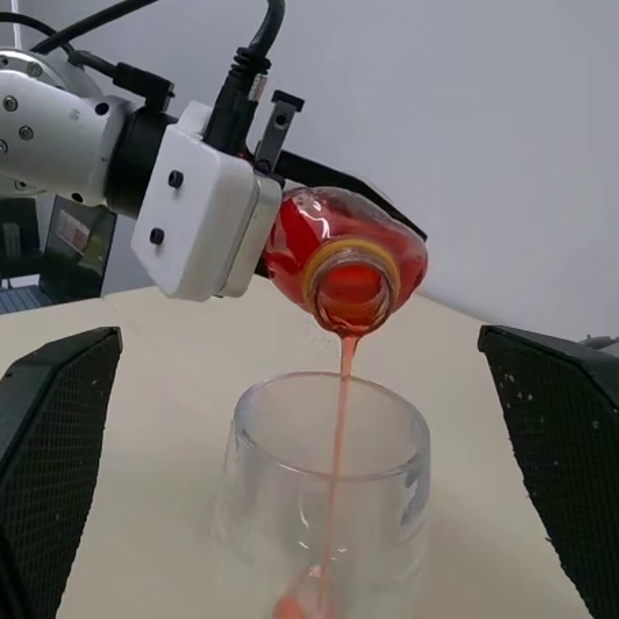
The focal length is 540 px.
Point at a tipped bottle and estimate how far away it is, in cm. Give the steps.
Position in the image: (343, 257)
Edge pixels: (276, 216), (403, 304)
Span in the image = √((403 − 276)² + (304 − 216)²) = 155 px
Real span ≈ 5.1 cm
Depth = focal length × real span ÷ span in the image = 540 × 5.1 ÷ 155 = 17.8 cm
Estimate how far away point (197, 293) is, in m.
0.17
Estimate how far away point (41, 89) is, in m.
0.21
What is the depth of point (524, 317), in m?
0.63
